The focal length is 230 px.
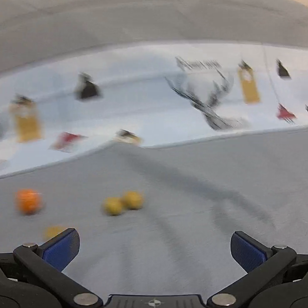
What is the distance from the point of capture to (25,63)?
18.57 inches

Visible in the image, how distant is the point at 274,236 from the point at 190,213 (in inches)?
4.73

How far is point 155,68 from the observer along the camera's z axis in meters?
0.556

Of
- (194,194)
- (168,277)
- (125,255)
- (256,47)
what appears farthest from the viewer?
(256,47)

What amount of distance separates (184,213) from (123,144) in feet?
0.680

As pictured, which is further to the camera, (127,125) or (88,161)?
(127,125)

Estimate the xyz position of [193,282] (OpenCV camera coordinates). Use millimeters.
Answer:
(42, 136, 219)

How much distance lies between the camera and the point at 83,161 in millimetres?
434

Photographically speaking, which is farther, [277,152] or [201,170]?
[277,152]

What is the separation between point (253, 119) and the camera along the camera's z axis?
0.602 metres

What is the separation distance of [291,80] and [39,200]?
0.795 metres

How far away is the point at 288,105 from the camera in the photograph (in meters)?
0.649

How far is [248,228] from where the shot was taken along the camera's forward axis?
27.7cm

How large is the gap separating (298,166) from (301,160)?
32 mm

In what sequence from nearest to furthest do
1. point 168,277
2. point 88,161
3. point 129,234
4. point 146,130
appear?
point 168,277 → point 129,234 → point 88,161 → point 146,130

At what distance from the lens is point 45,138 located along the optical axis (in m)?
0.522

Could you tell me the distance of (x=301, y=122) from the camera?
603 millimetres

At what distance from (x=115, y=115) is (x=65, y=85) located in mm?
146

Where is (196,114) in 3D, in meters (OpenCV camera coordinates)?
(0.111, -0.102, 0.594)

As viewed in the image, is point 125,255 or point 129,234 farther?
point 129,234

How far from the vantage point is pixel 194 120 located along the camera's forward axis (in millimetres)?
578

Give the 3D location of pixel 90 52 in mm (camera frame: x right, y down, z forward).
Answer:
(-148, -245, 508)

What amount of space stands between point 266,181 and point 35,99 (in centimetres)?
52.8
